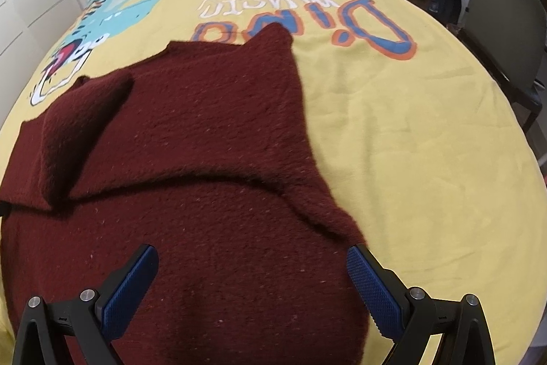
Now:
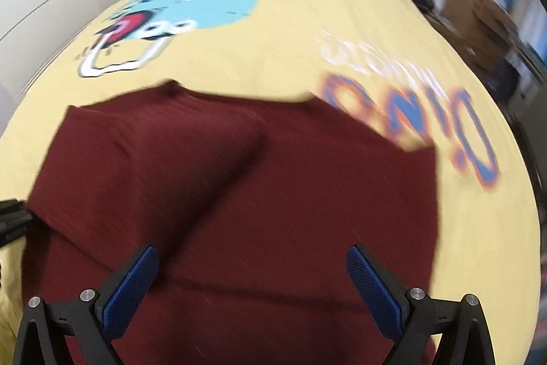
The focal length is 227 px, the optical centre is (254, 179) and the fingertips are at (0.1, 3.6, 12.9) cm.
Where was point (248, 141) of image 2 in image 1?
[115, 85]
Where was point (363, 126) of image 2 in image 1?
[218, 44]
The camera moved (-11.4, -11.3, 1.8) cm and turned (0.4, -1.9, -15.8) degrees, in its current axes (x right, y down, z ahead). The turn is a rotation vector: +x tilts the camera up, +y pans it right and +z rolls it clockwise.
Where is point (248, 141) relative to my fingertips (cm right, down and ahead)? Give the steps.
In image 1: (115, 85)
Lens distortion: too large to triangulate
Estimated depth ≈ 19.8 cm
Right of the camera = (x - centre x) · depth / focal length = (248 - 254) · 19.8 / 227 = -0.5 cm
Down from the camera = (y - centre y) · depth / focal length = (141 - 179) · 19.8 / 227 = -3.3 cm
From the fingertips = (right, down, depth) - fingertips = (-0.5, -3.3, 19.8) - (0.1, 3.6, 12.9) = (-0.6, -6.9, 6.9) cm
Between the fingers? no
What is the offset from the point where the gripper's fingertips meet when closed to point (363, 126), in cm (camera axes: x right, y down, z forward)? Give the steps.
In image 1: (218, 44)
Lens distortion: too large to triangulate
Estimated depth ≈ 22.4 cm
Right of the camera ≈ 12.0 cm
Down from the camera ≈ -5.9 cm
From the fingertips = (right, down, depth) - fingertips = (12.0, -5.9, 22.4) - (0.1, 3.6, 12.9) = (11.9, -9.5, 9.5) cm
Between the fingers? no
